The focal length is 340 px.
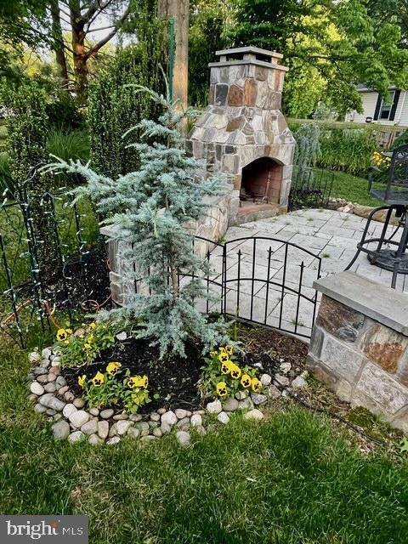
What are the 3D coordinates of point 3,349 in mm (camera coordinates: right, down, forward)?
(-1408, 547, 2408)

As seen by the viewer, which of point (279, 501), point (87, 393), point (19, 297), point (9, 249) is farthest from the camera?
point (9, 249)

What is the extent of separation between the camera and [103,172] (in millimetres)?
3381

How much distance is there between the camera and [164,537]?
1.39 m

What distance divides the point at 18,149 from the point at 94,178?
154 centimetres

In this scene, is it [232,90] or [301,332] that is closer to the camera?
[301,332]

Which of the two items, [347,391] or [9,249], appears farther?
[9,249]

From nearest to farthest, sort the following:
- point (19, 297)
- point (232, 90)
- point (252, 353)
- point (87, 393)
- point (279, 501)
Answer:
point (279, 501) → point (87, 393) → point (252, 353) → point (19, 297) → point (232, 90)

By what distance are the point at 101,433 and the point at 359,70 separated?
10166mm

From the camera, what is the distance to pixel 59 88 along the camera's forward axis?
8.00m

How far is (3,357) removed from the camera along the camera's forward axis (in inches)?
92.0

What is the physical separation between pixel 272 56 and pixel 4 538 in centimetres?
560

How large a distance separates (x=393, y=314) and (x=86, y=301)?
234 cm

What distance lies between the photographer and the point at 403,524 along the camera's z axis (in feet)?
4.69

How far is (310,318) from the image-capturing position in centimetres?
282

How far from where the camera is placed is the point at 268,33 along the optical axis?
28.5 feet

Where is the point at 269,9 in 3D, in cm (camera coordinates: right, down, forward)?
(162, -654, 854)

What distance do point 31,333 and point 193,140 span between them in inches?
144

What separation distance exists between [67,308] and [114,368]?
3.41 feet

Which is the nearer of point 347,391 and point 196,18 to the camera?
point 347,391

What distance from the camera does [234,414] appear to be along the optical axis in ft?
6.37

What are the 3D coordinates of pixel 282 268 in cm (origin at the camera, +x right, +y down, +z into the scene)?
(85, -4, 369)

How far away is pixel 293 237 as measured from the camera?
4676 mm
